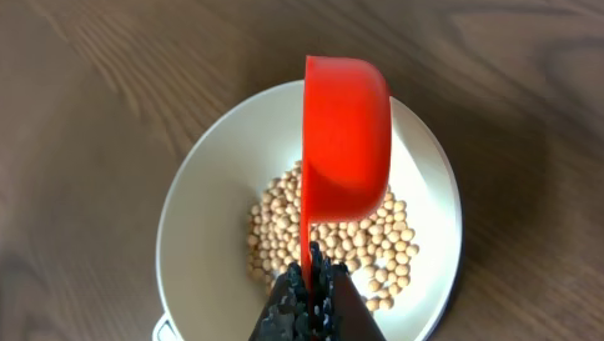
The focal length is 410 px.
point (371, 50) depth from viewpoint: 35 cm.
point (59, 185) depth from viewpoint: 45 cm.
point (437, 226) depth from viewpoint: 20 cm.
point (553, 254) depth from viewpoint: 25 cm.
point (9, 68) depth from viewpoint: 58 cm.
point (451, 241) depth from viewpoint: 18 cm.
